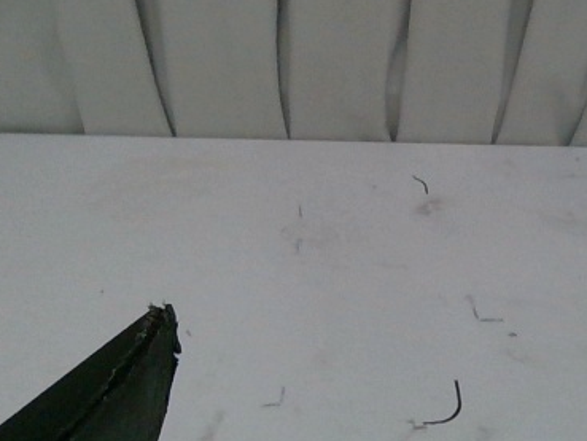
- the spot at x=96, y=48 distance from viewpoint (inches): 24.8
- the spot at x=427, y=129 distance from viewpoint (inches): 26.5
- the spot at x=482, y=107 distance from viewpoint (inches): 25.4
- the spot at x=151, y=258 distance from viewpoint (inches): 21.2
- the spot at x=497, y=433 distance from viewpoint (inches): 15.1
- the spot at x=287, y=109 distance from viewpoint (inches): 26.5
